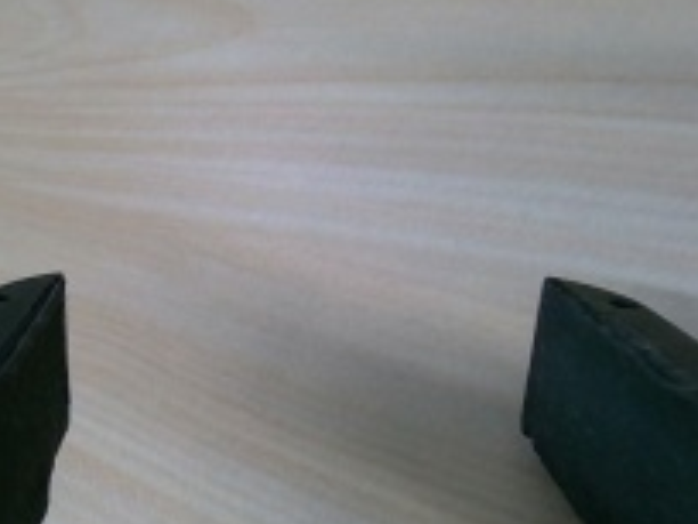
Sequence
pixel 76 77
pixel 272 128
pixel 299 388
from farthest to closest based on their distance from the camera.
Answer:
pixel 76 77, pixel 272 128, pixel 299 388

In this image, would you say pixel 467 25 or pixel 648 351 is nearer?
pixel 648 351

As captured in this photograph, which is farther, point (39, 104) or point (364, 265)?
point (39, 104)

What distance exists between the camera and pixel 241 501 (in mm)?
132

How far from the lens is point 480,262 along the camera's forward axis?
0.133 meters

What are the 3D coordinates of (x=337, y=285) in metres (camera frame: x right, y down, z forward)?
(-0.003, 0.004, 0.141)

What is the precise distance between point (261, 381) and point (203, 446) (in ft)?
0.055

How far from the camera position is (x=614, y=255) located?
126 mm

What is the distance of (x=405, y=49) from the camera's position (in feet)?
0.507

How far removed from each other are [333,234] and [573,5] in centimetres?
6.0

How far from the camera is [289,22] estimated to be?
0.169 m

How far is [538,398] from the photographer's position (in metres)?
0.098

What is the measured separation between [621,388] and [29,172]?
158 mm

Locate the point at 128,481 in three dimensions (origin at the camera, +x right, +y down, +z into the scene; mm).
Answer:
(-43, 43, 141)

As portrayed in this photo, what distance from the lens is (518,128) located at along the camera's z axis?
139 millimetres

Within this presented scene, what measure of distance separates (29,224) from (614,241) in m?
0.132

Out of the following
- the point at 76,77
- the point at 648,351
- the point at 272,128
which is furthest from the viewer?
the point at 76,77

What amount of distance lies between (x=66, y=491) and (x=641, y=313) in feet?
0.380

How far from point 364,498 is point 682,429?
68mm

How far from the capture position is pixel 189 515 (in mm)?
135

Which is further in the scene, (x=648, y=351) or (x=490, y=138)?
(x=490, y=138)

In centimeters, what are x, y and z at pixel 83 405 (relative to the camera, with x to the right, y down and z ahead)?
(-5.7, 3.1, 15.2)

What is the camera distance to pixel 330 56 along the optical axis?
16.1 centimetres
